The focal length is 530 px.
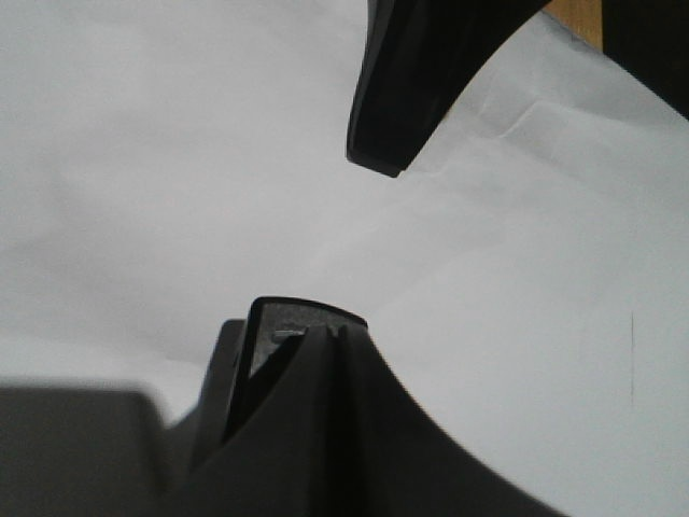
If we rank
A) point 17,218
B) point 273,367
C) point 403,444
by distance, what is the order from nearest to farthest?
1. point 403,444
2. point 273,367
3. point 17,218

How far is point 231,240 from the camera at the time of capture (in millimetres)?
199

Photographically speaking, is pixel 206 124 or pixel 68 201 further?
pixel 206 124

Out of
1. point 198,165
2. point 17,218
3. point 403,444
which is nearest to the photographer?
point 403,444

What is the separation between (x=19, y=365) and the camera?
0.165 meters

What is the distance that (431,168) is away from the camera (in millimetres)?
227

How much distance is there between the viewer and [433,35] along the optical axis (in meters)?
0.147

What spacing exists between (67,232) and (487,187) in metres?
0.165

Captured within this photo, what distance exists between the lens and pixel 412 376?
19.6 cm

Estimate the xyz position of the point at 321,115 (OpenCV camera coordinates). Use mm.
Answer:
(-4, -51, 228)

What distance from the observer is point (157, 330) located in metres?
0.181

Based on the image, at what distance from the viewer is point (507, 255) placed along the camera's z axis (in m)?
0.221

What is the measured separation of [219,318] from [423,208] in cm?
9.4

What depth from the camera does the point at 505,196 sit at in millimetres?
230

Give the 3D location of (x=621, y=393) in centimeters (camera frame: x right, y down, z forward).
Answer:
(12.0, 6.6, 22.1)

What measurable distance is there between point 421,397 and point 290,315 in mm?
82

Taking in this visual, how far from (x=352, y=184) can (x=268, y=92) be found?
0.054 m

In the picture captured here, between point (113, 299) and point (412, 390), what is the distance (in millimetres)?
110

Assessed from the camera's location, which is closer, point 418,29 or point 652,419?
point 418,29

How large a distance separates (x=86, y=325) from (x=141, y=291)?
0.020 metres

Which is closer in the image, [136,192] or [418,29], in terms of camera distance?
[418,29]

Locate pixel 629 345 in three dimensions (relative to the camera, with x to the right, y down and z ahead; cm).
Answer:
(13.0, 4.8, 23.2)

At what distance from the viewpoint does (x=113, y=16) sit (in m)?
0.214
